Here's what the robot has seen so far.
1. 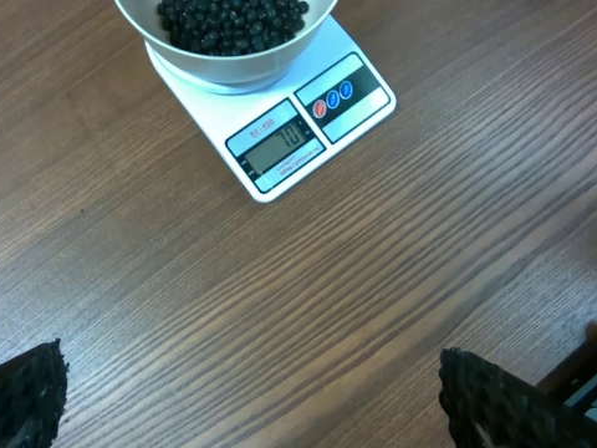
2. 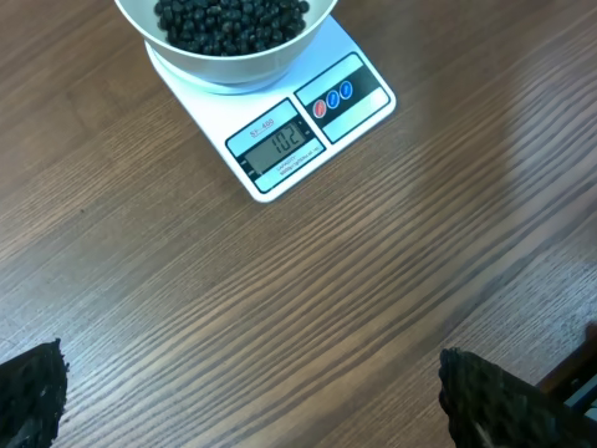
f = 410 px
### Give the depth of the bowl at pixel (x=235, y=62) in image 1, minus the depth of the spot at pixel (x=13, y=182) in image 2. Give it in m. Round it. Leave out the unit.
-0.07

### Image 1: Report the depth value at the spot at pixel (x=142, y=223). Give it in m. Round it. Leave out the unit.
0.33

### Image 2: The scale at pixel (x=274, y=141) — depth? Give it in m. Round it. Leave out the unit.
0.33

